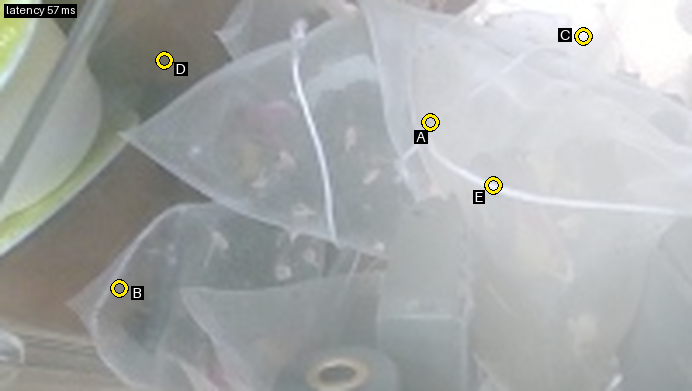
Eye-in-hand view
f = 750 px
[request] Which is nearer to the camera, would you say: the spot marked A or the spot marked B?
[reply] The spot marked A.
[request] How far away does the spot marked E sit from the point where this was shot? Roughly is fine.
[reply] 9 cm.
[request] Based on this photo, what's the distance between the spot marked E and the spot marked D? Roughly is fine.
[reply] 8 cm.
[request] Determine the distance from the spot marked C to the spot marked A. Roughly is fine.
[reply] 6 cm.
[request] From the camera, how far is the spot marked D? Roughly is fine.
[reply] 15 cm.
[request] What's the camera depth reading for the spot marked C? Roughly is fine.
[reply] 15 cm.
